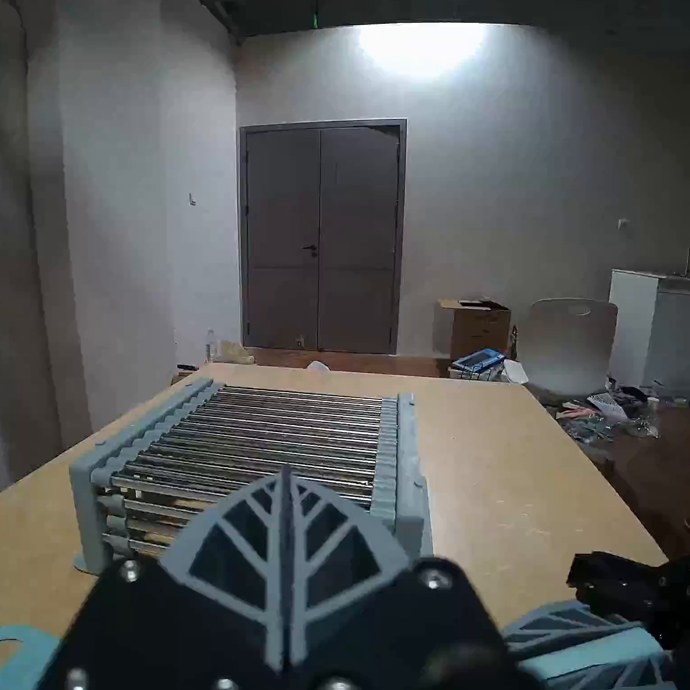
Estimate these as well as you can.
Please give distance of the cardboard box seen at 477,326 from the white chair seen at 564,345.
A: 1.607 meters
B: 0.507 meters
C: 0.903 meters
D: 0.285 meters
A: 1.607 meters
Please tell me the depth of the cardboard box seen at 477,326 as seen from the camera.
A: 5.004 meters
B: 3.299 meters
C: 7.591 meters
B: 3.299 meters
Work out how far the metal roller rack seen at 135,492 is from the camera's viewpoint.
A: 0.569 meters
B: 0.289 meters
B: 0.289 meters
